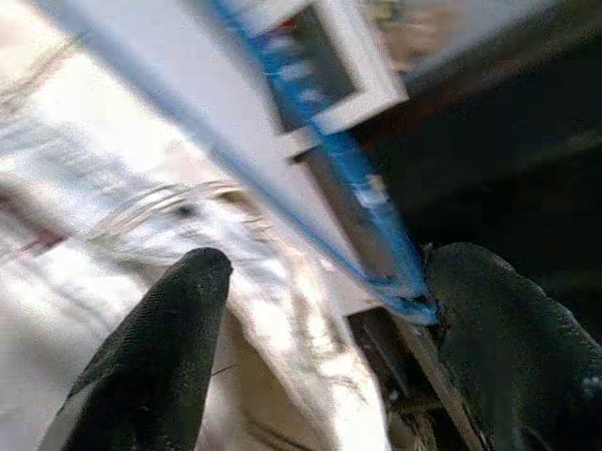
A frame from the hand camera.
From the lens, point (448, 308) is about 3.4 inches away.
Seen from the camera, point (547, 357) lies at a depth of 2.4 inches.
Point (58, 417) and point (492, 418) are 2.9 inches apart.
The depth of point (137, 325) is 2.6 inches.
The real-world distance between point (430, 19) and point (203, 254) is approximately 47.2 inches.
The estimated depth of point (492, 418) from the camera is 2.7 inches.
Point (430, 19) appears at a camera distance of 42.2 inches.
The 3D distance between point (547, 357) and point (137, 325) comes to 2.7 inches.
